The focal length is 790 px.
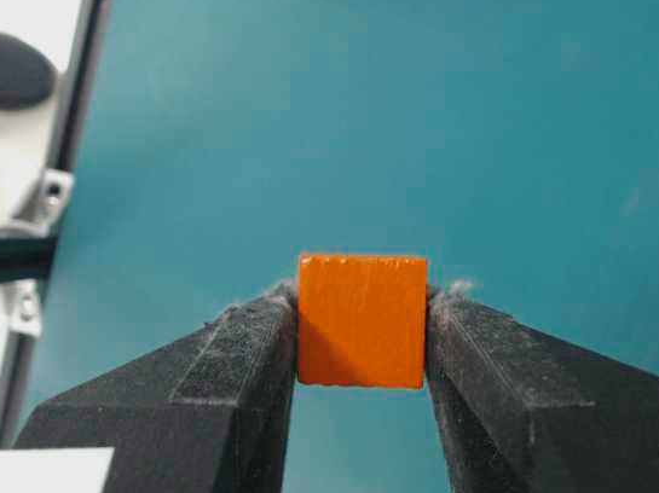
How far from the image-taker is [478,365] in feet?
0.372

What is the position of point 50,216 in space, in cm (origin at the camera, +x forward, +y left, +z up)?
(33.7, 12.0, 1.3)

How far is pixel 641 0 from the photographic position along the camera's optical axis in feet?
1.064

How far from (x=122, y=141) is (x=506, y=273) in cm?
17.4

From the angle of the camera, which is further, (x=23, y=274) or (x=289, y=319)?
(x=23, y=274)

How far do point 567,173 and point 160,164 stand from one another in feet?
0.568

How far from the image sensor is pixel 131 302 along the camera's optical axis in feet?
1.113

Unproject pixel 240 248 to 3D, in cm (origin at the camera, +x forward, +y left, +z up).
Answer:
(33.8, 3.8, -0.1)

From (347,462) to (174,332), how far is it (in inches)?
3.66

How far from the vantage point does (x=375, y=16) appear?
32.9 centimetres

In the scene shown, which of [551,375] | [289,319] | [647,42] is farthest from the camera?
[647,42]

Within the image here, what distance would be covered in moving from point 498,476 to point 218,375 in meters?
0.044

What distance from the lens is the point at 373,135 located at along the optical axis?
0.333m

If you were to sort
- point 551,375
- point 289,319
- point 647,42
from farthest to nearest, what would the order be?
point 647,42
point 289,319
point 551,375

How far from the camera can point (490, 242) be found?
33.6cm

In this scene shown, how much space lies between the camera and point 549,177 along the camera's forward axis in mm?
333

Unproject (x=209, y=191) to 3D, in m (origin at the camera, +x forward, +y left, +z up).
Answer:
(0.337, 0.051, 0.024)

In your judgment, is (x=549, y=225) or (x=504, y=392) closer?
(x=504, y=392)

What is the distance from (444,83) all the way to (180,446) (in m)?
0.272

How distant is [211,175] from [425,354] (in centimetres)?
21.2

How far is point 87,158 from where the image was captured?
0.338 metres

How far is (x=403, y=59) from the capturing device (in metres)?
0.330
